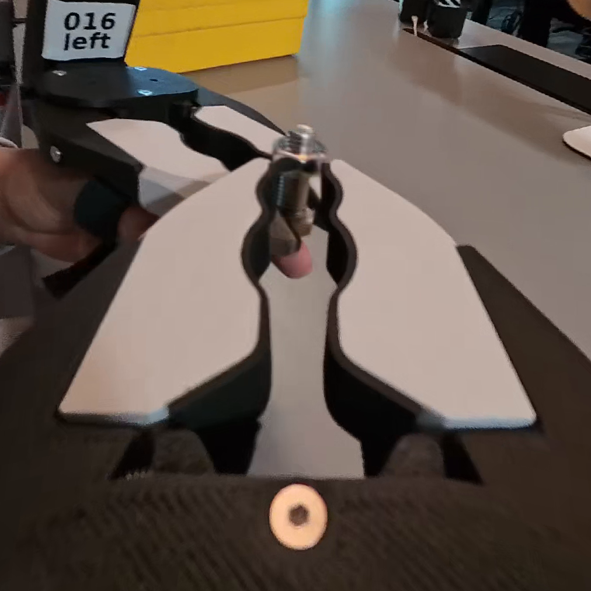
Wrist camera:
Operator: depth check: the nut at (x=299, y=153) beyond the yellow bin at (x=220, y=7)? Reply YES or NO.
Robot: NO.
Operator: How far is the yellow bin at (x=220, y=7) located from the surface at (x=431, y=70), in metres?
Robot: ~0.292 metres.
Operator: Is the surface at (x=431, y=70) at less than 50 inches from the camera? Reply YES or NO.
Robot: YES.
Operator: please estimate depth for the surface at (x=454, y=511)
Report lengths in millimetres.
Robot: ~58 millimetres.
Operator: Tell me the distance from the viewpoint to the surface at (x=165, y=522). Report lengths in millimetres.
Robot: ~57 millimetres.
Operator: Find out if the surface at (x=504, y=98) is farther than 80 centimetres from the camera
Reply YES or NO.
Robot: NO.
